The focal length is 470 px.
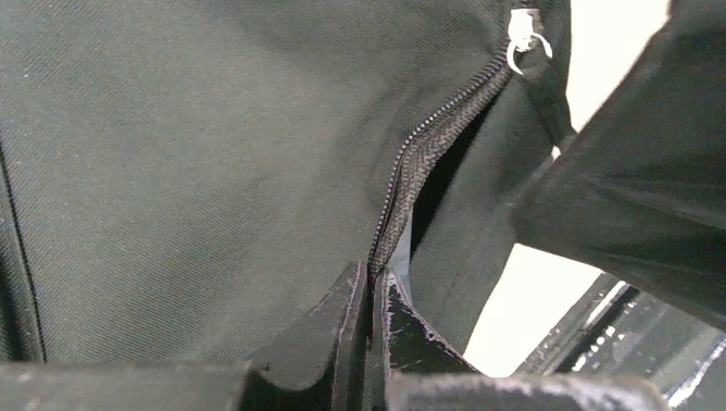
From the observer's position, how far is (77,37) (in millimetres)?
171

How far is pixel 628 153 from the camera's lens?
3.98 inches

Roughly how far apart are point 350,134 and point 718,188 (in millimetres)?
140

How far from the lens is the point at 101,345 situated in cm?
20.0

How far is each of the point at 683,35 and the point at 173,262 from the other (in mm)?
191

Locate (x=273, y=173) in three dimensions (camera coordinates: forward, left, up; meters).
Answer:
(0.203, 0.038, 0.014)

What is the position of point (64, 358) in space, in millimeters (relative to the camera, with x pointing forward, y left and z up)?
(198, 120, -62)

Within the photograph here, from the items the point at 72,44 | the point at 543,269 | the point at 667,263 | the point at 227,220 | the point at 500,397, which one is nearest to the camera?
the point at 500,397

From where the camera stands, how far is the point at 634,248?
0.112 metres

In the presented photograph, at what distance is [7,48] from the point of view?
166 millimetres

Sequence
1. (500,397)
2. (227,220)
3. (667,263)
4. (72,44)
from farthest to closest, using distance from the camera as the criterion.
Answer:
(227,220) > (72,44) > (667,263) > (500,397)

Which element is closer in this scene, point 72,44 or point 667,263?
point 667,263

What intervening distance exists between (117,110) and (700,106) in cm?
18.6

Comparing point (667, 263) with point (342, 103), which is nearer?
point (667, 263)

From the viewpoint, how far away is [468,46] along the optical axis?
0.182 metres

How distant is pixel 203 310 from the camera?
0.689ft

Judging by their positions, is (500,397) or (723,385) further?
(723,385)

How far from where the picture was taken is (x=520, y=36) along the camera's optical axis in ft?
0.533

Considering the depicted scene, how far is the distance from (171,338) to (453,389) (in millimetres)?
202

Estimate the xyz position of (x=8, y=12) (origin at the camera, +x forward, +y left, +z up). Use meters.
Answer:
(0.163, 0.118, 0.065)

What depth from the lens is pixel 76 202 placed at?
0.611ft

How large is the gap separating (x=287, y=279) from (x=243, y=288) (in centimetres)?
1.9
